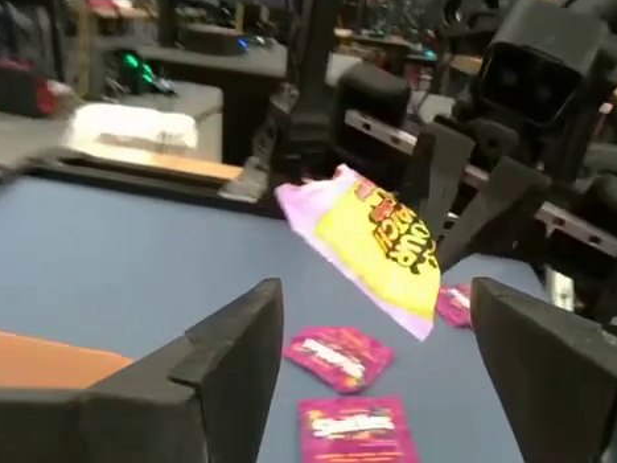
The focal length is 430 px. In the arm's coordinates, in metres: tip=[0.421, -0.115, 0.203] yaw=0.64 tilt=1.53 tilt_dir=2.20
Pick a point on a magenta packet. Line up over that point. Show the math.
Magenta packet: at (354, 429)
Where the gripper would land: below the image
Error right in the image ≈ 0.034 m
Error up in the image ≈ 0.136 m
Image right, in the arm's axes = (cos(yaw), sin(yaw)) = (cos(0.64), sin(0.64)) = (0.802, 0.597)
Image up, in the arm's axes = (-sin(yaw), cos(yaw)) = (-0.597, 0.802)
Move = error right × image right + error up × image up = 0.034 × (0.802, 0.597) + 0.136 × (-0.597, 0.802) = (-0.054, 0.129) m
Target = tip + move = (0.421, -0.115) + (-0.054, 0.129) = (0.367, 0.014) m
Distance to move = √((-0.054)² + 0.129²) = 0.140 m
Already lined up (within 0.02 m)? 0.140 ≥ 0.02, so no
